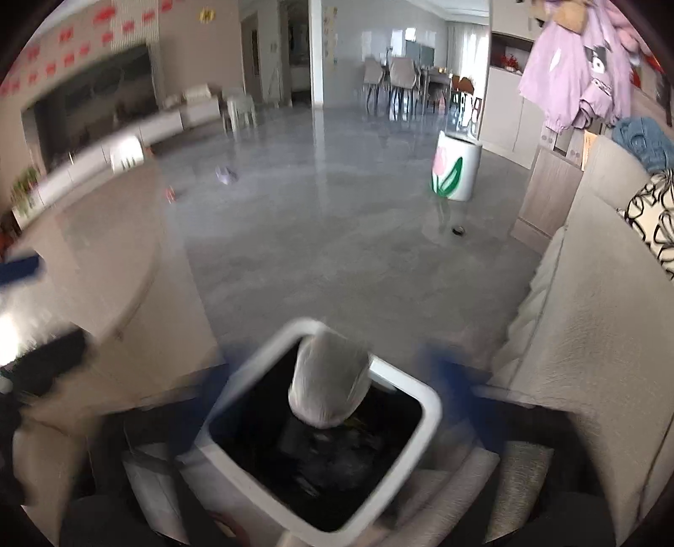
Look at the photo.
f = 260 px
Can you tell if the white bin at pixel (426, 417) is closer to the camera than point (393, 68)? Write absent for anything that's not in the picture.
Yep.

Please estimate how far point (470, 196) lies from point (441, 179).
7.1 inches.

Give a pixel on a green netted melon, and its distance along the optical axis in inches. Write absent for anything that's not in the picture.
absent

